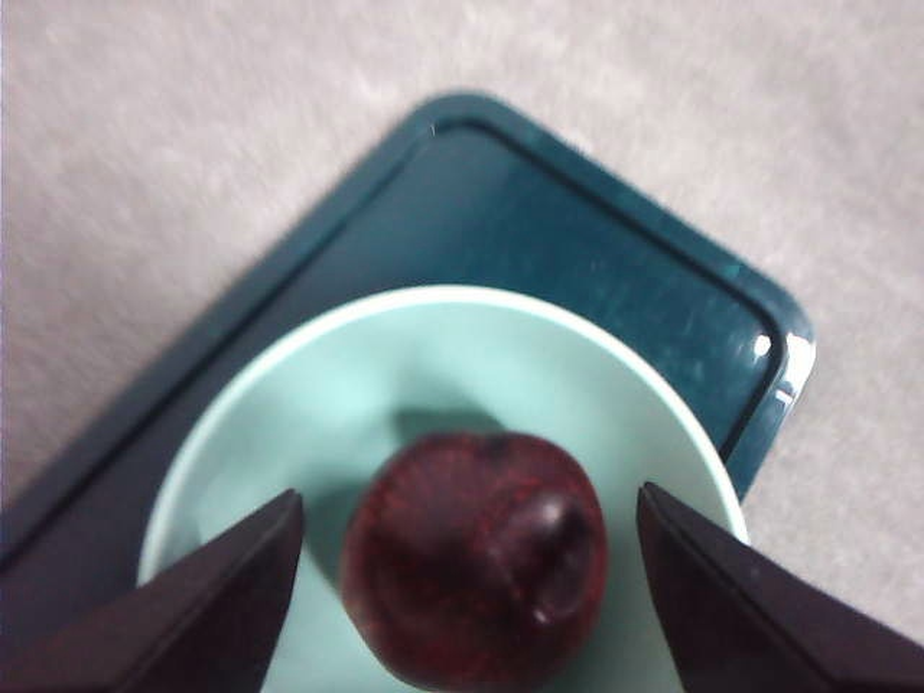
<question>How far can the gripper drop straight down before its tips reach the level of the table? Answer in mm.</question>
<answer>72</answer>
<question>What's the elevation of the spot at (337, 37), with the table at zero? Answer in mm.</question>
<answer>0</answer>
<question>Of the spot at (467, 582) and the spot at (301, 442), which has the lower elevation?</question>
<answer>spot at (301, 442)</answer>
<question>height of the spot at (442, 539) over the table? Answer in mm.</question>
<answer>58</answer>
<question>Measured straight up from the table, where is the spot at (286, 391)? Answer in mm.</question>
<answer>50</answer>
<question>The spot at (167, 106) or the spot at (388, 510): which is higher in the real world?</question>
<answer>spot at (388, 510)</answer>
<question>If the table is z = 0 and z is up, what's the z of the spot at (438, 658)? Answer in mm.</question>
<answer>50</answer>
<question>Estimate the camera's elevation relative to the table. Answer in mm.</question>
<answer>196</answer>
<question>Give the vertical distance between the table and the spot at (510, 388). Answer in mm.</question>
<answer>30</answer>
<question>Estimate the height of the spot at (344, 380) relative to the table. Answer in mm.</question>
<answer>40</answer>
